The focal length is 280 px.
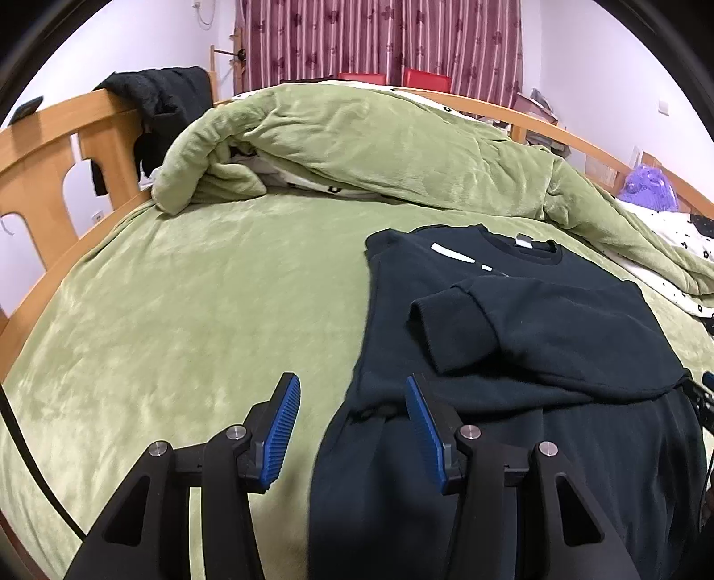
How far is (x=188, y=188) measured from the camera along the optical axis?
47.6 cm

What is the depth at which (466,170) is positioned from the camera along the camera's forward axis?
19.64 inches

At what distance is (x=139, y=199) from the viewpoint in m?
0.532

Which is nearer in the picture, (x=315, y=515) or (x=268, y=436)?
(x=268, y=436)

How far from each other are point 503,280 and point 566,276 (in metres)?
0.213

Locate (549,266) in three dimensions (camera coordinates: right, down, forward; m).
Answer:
(0.315, -0.071, 0.353)

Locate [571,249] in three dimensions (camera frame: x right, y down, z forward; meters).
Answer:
(0.451, -0.127, 0.423)

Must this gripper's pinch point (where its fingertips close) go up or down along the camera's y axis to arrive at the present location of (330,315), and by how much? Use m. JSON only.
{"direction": "up", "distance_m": 0.030}

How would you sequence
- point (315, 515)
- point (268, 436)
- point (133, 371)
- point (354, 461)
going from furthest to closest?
point (133, 371)
point (354, 461)
point (315, 515)
point (268, 436)

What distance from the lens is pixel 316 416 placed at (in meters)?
0.203

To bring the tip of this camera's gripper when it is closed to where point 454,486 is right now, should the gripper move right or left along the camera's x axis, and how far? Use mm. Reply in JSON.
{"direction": "right", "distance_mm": 28}

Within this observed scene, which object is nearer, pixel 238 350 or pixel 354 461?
pixel 354 461

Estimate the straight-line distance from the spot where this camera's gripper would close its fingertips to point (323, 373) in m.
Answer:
0.107

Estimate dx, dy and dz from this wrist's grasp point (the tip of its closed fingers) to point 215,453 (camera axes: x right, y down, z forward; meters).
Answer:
(-0.040, 0.007, -0.065)

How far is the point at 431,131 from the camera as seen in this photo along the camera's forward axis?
0.511 metres

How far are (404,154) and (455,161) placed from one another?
0.117 meters

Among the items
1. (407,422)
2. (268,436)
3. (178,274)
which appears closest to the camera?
(268,436)

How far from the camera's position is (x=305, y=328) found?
0.884 ft

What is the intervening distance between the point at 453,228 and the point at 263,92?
1.568ft

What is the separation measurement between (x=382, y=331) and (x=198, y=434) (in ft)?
0.593

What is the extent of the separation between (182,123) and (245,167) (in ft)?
0.726

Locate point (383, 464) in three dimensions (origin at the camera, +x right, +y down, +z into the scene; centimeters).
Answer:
(2.1, 10.5, 16.7)

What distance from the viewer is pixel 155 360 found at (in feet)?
0.757

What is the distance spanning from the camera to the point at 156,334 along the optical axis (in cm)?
25.6

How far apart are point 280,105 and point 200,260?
0.353 m

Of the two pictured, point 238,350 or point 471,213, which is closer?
point 238,350

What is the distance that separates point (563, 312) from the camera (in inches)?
9.93
